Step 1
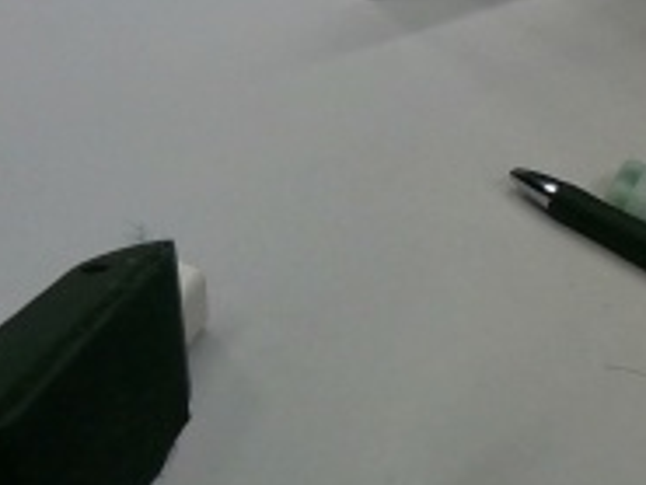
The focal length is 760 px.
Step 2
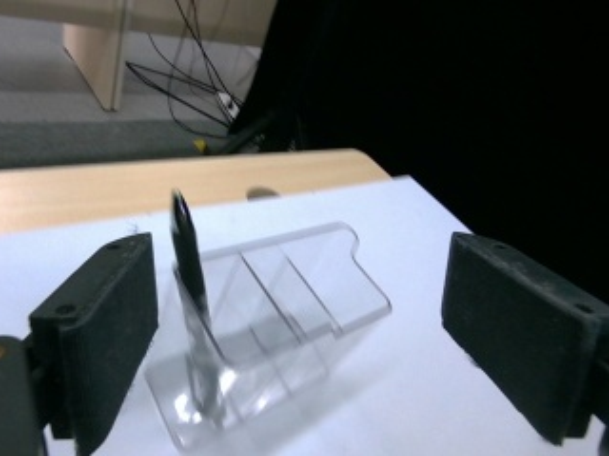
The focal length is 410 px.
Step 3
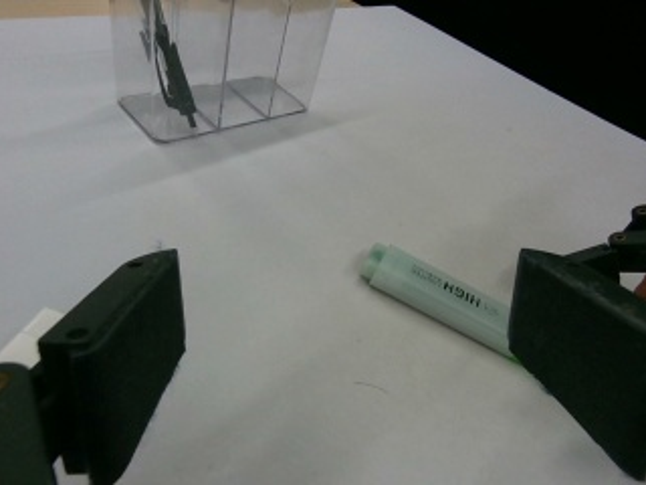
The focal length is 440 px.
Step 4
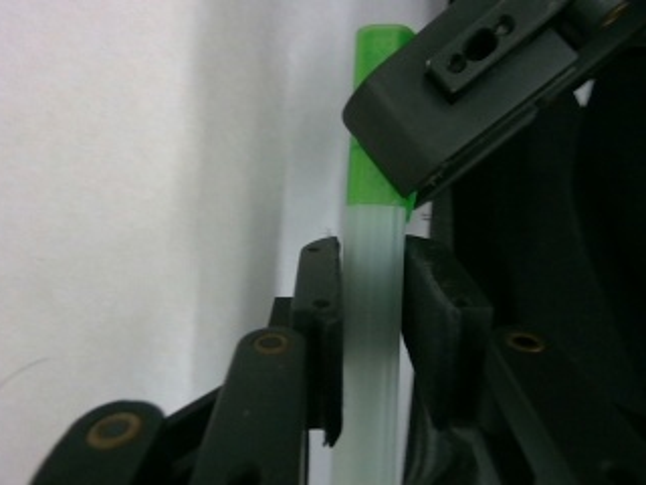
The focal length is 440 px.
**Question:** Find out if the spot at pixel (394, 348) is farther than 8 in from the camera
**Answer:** no

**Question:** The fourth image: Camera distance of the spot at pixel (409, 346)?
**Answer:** 3.7 in

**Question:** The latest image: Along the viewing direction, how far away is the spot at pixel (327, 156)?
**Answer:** 6.1 in

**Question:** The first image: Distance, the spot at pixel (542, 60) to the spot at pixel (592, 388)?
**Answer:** 6.1 in

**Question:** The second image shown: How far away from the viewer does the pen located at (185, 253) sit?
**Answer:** 7.3 in

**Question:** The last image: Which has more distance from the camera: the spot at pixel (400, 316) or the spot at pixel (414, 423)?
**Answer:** the spot at pixel (414, 423)

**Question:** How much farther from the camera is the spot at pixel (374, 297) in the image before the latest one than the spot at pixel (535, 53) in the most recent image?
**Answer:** 5.6 in

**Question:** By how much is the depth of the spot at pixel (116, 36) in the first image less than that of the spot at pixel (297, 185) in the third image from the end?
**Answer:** 9.5 in

